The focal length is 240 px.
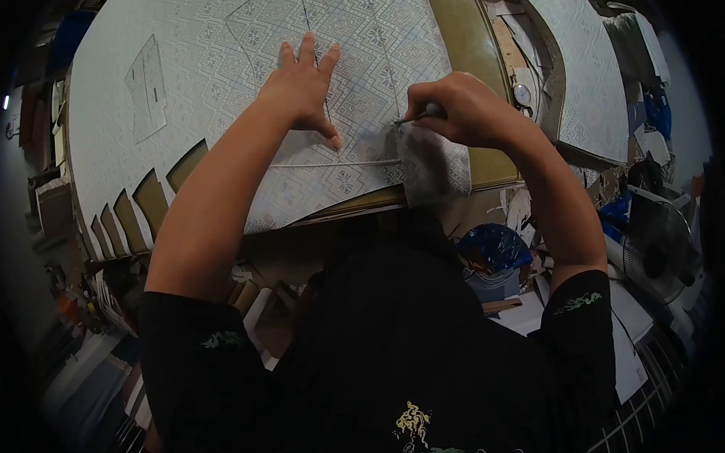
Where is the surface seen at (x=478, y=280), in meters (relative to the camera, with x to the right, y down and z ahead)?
(0.626, 0.294, 1.162)

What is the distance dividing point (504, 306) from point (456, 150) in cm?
136.4

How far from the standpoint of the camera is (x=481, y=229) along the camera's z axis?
1.238 meters

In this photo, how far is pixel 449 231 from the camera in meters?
1.281

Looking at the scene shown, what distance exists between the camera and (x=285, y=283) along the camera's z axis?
1550 millimetres

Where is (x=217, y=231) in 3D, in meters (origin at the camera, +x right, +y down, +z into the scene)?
(-0.123, 0.005, 0.177)

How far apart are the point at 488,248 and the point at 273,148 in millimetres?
1253

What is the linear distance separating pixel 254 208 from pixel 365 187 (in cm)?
20.4

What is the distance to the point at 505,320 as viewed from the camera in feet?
4.143

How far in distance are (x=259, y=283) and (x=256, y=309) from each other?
0.300m

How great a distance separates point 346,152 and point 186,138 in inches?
13.16

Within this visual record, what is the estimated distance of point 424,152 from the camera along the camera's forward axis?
1.112 feet

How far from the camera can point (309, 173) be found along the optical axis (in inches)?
14.56

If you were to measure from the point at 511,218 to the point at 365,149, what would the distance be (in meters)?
1.258

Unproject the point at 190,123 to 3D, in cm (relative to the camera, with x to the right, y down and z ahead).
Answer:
(-33.8, -20.0, 34.9)

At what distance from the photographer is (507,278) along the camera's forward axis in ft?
3.682

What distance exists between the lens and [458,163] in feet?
1.110

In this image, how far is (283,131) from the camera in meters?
0.226
